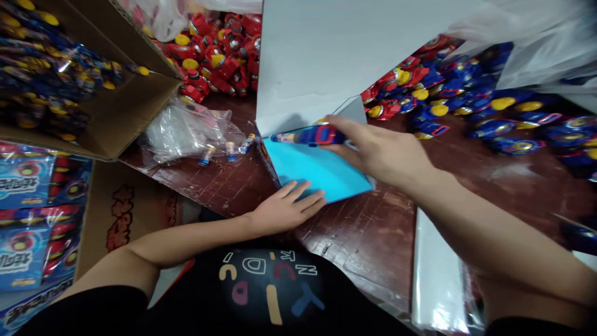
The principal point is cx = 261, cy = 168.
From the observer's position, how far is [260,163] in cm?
38.8

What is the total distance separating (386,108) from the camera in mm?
384

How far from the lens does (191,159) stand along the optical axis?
383mm

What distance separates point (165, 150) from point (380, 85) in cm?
56.7

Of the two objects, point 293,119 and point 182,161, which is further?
point 182,161

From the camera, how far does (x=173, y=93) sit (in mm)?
366

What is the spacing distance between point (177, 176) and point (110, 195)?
0.380 meters

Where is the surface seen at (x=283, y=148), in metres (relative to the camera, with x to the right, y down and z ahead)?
(0.053, -0.063, 0.352)

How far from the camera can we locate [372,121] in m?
0.435

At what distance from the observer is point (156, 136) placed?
1.165 feet

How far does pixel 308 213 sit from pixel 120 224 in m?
0.705

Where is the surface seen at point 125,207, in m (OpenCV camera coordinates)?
(-0.541, 0.209, 0.583)

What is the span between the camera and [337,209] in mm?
370

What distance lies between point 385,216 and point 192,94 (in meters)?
0.644

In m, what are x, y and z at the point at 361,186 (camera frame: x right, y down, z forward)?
(0.225, 0.053, 0.327)

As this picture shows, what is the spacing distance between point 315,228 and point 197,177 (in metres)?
0.341

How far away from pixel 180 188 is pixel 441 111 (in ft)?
2.413

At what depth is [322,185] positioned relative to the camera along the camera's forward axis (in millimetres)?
323

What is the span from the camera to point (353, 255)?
348 mm
